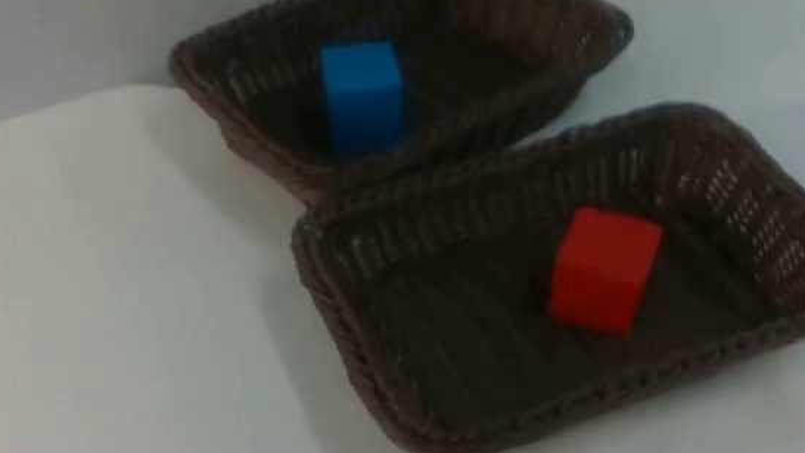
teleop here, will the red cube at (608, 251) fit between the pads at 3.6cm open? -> no
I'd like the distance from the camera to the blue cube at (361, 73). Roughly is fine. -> Approximately 60cm.
